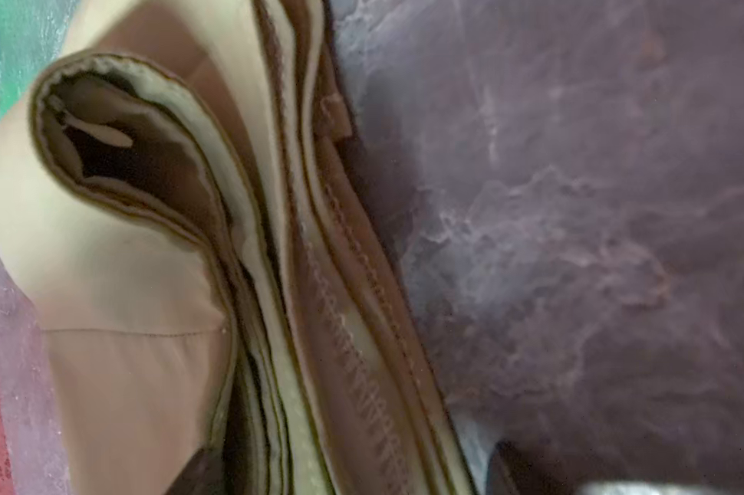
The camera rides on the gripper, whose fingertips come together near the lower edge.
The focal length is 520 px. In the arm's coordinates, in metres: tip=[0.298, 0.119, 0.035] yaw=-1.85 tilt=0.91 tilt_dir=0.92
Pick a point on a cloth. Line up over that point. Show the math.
Cloth: pixel (180, 226)
Where the gripper would land: (383, 452)
Error right in the image ≈ -0.057 m
Error up in the image ≈ 0.033 m
Image right, in the arm's axes = (cos(yaw), sin(yaw)) = (cos(-1.85), sin(-1.85)) = (-0.276, -0.961)
Image up, in the arm's axes = (-sin(yaw), cos(yaw)) = (0.961, -0.276)
Move = error right × image right + error up × image up = -0.057 × (-0.276, -0.961) + 0.033 × (0.961, -0.276) = (0.047, 0.046) m
Goal = tip + move = (0.298, 0.119) + (0.047, 0.046) = (0.345, 0.165) m
Distance to move = √(0.047² + 0.046²) = 0.066 m
Lined up already (within 0.02 m)? 0.066 ≥ 0.02, so no
